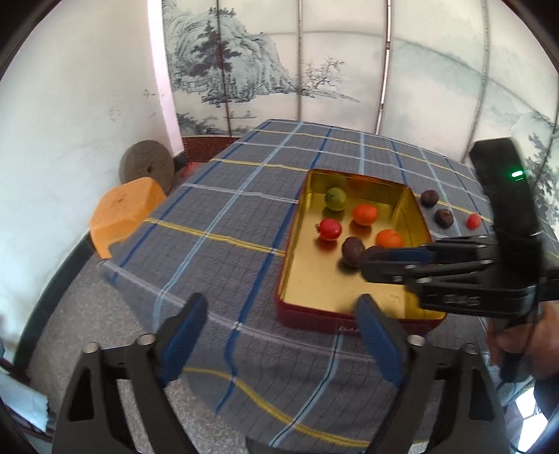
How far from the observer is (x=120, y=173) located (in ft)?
3.702

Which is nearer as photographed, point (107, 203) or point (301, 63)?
point (107, 203)

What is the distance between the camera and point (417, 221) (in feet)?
0.869

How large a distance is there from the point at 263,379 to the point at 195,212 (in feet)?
0.889

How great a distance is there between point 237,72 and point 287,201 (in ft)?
3.901

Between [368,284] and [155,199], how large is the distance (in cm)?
78.6

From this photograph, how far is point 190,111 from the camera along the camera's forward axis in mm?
1304

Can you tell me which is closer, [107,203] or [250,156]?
[250,156]

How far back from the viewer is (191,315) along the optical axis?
88mm

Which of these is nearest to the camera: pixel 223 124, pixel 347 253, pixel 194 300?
pixel 194 300

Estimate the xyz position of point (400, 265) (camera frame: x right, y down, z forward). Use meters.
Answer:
(0.092, 0.022, 0.145)

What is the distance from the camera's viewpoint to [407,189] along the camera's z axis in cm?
29.9

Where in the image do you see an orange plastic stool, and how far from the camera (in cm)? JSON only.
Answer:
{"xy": [122, 213], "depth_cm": 60.6}

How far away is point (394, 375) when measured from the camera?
0.192ft

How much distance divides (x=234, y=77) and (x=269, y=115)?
34.4 cm

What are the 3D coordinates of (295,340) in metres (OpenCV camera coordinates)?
(0.015, 0.103, 0.196)

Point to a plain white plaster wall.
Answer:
(77, 105)

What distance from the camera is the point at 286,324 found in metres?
0.201

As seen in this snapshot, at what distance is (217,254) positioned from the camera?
0.894 feet
